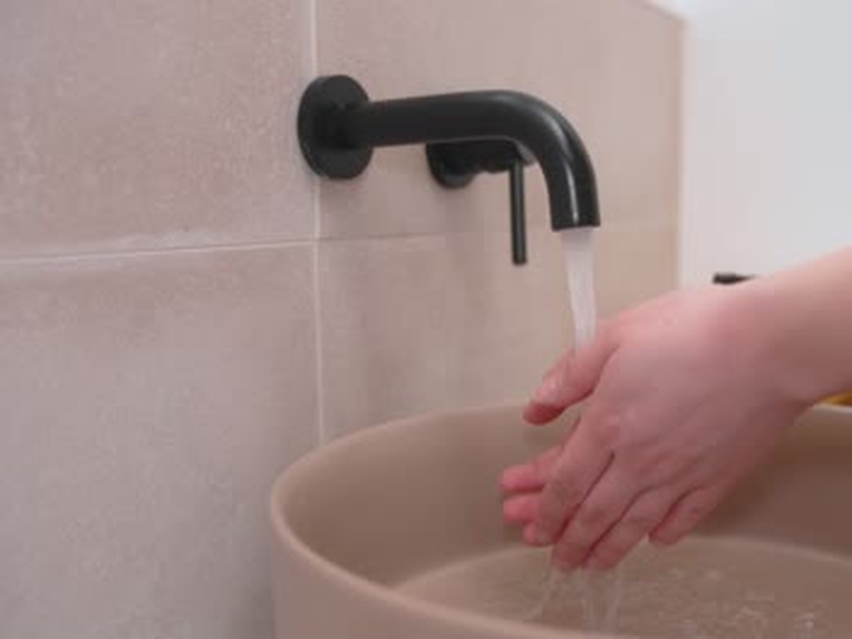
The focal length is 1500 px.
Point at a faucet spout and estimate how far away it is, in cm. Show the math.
Position in the image: (453, 124)
Endpoints: (301, 107), (591, 165)
Apparent size = √((591 − 301)² + (165 − 107)²) = 296 px
Real size ≈ 15.5 cm
Depth = focal length × real size / apparent size = 1500 × 15.5 / 296 = 78.5 cm
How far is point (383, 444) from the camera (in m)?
0.814
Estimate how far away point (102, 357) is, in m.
0.713
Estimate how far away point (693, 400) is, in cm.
67.8
